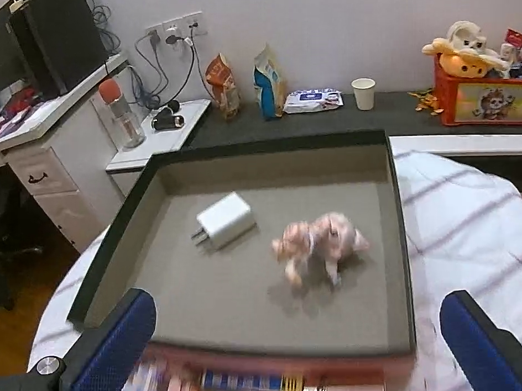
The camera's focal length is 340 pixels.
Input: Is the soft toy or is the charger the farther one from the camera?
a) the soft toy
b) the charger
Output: b) the charger
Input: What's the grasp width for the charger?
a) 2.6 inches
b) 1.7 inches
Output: b) 1.7 inches
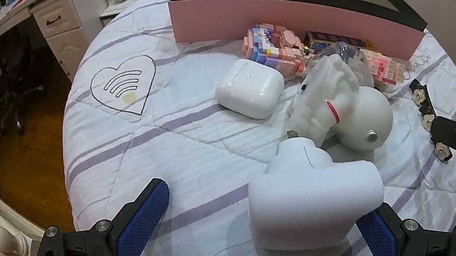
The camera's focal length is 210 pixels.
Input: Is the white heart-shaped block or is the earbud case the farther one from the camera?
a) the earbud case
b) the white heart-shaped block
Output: a) the earbud case
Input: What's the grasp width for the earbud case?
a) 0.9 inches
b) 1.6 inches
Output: b) 1.6 inches
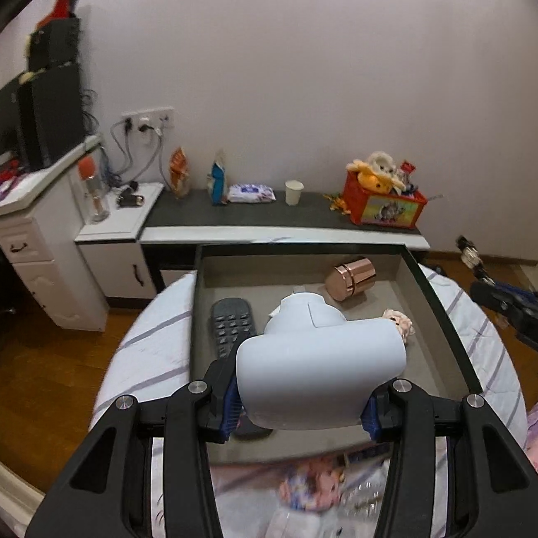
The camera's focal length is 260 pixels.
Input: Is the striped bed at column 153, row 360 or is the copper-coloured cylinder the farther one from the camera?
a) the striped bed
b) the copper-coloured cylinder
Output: b) the copper-coloured cylinder
